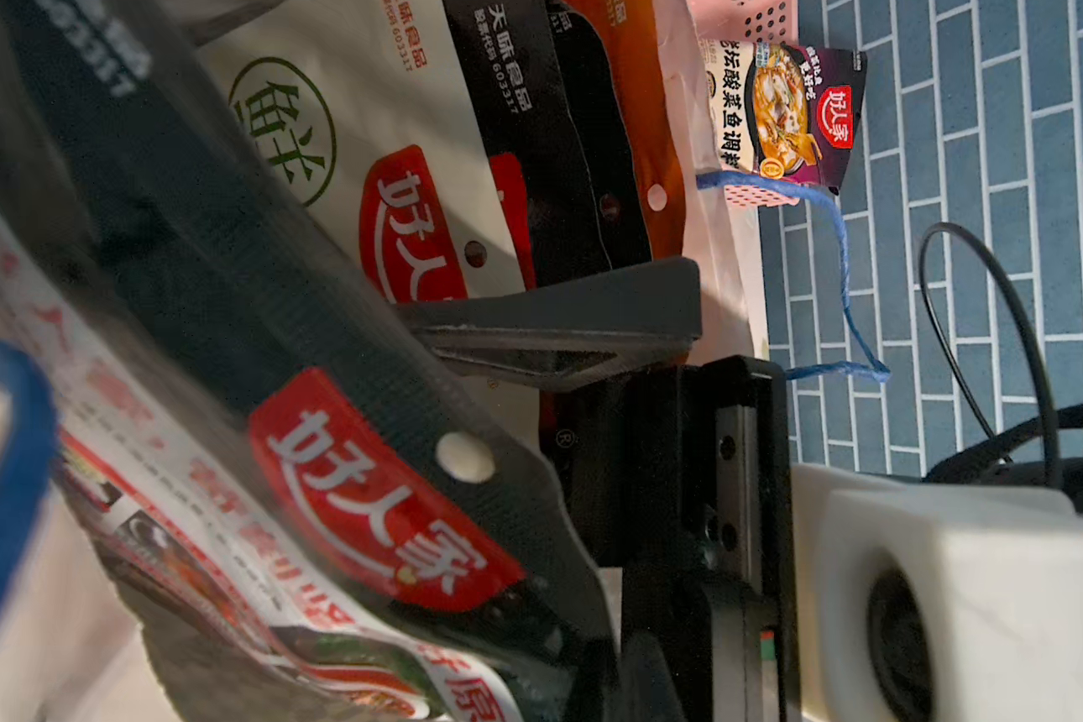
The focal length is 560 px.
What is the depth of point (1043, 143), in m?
0.591
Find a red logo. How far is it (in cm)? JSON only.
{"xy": [405, 245], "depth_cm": 15.6}
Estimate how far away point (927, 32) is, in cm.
65.1
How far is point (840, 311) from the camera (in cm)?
76.1
